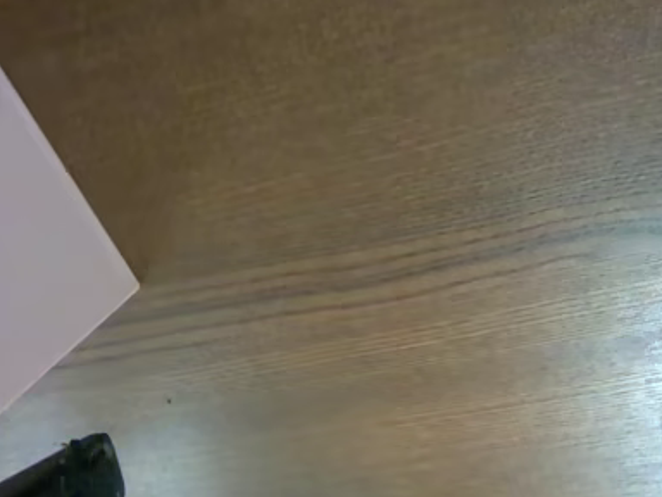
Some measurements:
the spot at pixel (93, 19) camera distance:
24.8 cm.
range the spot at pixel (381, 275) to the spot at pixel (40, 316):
14.4 cm.
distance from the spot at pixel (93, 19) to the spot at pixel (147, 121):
4.5 cm.
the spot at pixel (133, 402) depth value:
32.1 cm.
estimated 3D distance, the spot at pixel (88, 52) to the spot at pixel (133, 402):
18.3 cm.
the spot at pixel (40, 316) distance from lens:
23.7 cm.
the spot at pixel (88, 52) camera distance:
25.4 cm.
